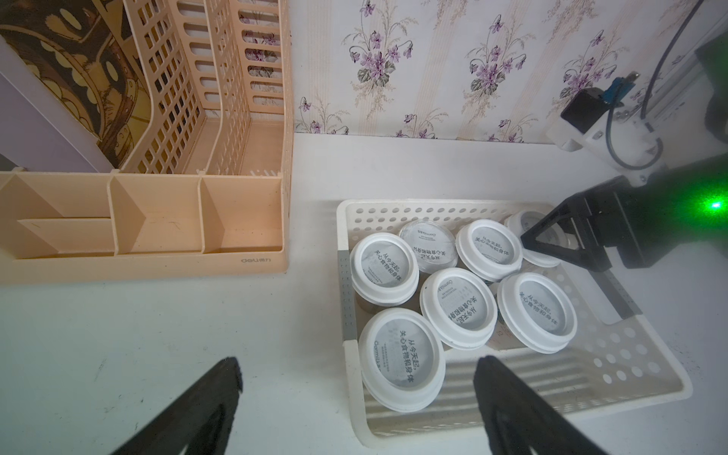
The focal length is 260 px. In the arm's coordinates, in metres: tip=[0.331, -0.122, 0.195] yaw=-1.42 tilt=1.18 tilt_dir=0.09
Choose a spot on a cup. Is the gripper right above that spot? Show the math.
Cup: at (400, 358)
Where the gripper would land: (330, 421)
Gap right in the picture ≈ 0.051 m
Gap up in the picture ≈ 0.034 m
Picture right, in the arm's axes = (cos(yaw), sin(yaw)) = (cos(-1.42), sin(-1.42)) = (0.150, -0.989)
Picture up, in the arm's axes = (-sin(yaw), cos(yaw)) = (0.989, 0.150)
Move = gap right × picture right + gap up × picture up = 0.051 × (0.150, -0.989) + 0.034 × (0.989, 0.150) = (0.041, -0.045) m
Goal = tip + move = (0.331, -0.122) + (0.041, -0.045) = (0.372, -0.167) m
Length of the move = √(0.041² + (-0.045)²) = 0.061 m
Lined up (within 0.02 m)? 0.061 ≥ 0.02, so no
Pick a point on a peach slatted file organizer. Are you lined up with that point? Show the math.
Peach slatted file organizer: at (157, 220)
Where the gripper would land: (330, 421)
Gap right in the picture ≈ -0.214 m
Gap up in the picture ≈ 0.173 m
Picture right, in the arm's axes = (cos(yaw), sin(yaw)) = (cos(-1.42), sin(-1.42)) = (0.150, -0.989)
Picture up, in the arm's axes = (-sin(yaw), cos(yaw)) = (0.989, 0.150)
Move = gap right × picture right + gap up × picture up = -0.214 × (0.150, -0.989) + 0.173 × (0.989, 0.150) = (0.139, 0.238) m
Goal = tip + move = (0.331, -0.122) + (0.139, 0.238) = (0.470, 0.116) m
Length of the move = √(0.139² + 0.238²) = 0.276 m
Lined up (within 0.02 m)? 0.276 ≥ 0.02, so no
